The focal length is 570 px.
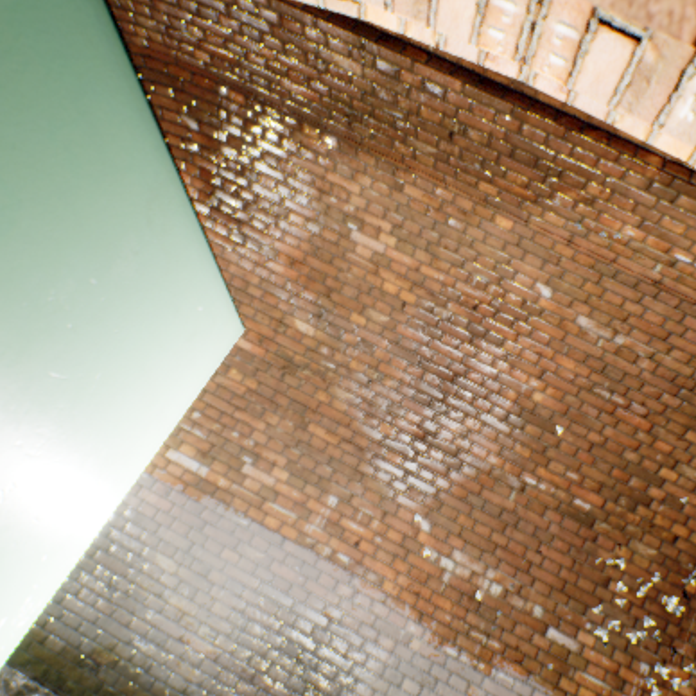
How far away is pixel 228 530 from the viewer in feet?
15.7

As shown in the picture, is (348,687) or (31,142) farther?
(348,687)

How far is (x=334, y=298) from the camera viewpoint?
493 centimetres

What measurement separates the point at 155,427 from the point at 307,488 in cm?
377

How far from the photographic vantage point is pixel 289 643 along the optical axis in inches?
174

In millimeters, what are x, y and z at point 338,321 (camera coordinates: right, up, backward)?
(-59, 214, -4964)

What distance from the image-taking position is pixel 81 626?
14.9 feet

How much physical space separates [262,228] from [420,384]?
1868 mm

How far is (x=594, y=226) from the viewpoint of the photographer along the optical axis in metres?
3.45

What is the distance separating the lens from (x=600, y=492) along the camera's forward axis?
4450 mm

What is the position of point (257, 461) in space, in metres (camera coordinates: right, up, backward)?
(-0.74, -0.97, -4.97)

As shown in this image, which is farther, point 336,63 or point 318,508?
point 318,508

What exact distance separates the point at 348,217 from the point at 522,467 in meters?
2.48

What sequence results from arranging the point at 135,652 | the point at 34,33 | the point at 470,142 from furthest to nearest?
the point at 135,652 → the point at 470,142 → the point at 34,33

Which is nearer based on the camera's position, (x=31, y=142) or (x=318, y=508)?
(x=31, y=142)

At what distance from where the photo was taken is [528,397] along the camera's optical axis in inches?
178

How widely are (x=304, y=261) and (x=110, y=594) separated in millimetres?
3026

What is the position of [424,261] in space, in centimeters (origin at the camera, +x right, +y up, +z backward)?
(62, 68, -448)

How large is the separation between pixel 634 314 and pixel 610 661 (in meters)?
2.73

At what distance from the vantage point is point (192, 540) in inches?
187

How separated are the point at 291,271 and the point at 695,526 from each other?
3.93 m

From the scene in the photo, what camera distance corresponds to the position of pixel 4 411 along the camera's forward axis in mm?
835

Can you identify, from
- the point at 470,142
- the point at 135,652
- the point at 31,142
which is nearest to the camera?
the point at 31,142
